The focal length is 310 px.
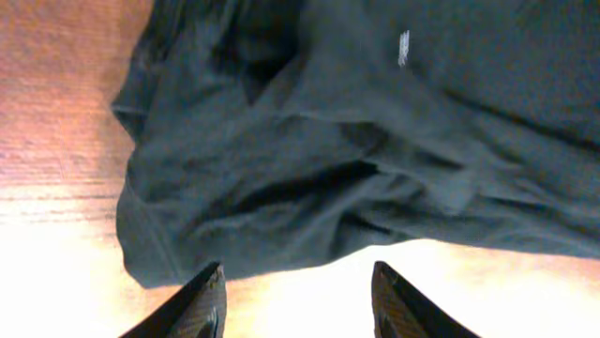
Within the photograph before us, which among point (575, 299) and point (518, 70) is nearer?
point (518, 70)

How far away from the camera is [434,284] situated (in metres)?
0.23

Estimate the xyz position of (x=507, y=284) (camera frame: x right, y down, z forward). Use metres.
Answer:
(0.171, 0.095, 0.249)

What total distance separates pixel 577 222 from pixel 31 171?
35.7 centimetres

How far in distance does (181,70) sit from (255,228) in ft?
0.29

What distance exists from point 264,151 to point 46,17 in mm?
107

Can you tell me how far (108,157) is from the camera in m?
0.14

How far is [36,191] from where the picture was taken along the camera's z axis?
14.1 centimetres

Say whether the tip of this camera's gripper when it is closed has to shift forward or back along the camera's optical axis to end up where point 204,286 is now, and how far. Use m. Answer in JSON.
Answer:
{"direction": "back", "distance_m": 0.020}

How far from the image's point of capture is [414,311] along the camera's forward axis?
0.06 metres

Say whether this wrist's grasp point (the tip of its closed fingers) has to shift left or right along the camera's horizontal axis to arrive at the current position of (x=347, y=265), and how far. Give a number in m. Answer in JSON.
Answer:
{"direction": "right", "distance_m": 0.032}

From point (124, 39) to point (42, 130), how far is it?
55 mm

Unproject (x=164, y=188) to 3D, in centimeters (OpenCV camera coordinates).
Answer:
(-6.9, 0.9, 15.4)

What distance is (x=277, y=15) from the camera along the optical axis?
144 mm

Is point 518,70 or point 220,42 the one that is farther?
point 518,70

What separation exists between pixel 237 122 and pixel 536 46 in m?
0.19

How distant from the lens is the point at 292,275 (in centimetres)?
19.2

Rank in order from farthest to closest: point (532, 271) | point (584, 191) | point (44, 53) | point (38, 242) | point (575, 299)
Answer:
point (575, 299)
point (532, 271)
point (584, 191)
point (38, 242)
point (44, 53)

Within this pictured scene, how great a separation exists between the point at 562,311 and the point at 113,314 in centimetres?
37.2

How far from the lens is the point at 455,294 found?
0.24 metres

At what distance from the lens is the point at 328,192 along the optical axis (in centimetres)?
17.7

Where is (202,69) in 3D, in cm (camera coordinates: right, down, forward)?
(-4.6, -4.7, 14.1)

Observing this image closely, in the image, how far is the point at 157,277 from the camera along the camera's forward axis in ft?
0.54

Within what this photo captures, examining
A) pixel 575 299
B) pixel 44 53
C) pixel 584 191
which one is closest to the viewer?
pixel 44 53

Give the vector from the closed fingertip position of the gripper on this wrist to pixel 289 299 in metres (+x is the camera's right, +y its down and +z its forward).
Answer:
(-0.007, 0.050, 0.102)

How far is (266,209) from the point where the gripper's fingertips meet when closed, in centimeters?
7.9
